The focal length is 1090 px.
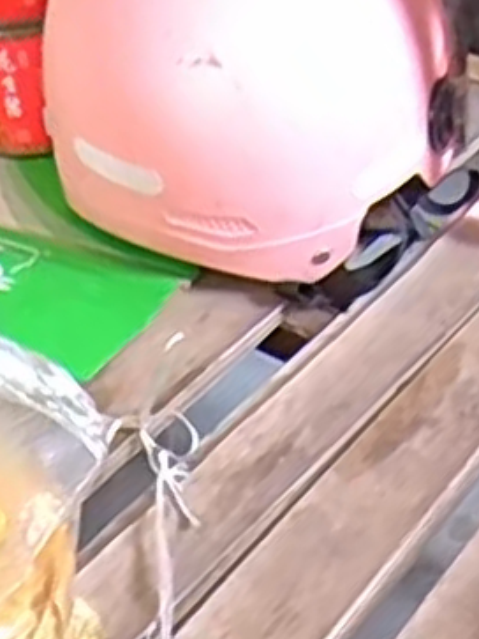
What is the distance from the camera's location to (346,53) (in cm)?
54.5

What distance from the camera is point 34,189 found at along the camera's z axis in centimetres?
68.4

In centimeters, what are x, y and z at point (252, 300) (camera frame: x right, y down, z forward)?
(0.8, -1.0, 59.7)

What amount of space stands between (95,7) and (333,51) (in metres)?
0.120

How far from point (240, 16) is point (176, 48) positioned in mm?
34

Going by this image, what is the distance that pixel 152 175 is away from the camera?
562mm

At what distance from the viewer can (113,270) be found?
0.614 m

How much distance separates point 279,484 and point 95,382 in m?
0.120

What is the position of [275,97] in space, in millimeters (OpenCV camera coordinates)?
(19, -105, 543)

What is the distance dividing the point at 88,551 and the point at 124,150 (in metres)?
0.203

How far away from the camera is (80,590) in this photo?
456mm

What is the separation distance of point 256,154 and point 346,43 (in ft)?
0.223

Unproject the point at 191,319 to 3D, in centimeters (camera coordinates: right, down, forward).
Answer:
(-2.5, 0.1, 59.5)

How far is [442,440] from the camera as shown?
505 mm

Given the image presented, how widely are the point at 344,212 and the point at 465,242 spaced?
9.8 cm

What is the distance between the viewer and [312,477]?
0.495 m

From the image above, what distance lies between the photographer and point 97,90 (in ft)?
1.872

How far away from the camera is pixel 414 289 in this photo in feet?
1.971

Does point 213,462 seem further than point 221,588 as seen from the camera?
Yes
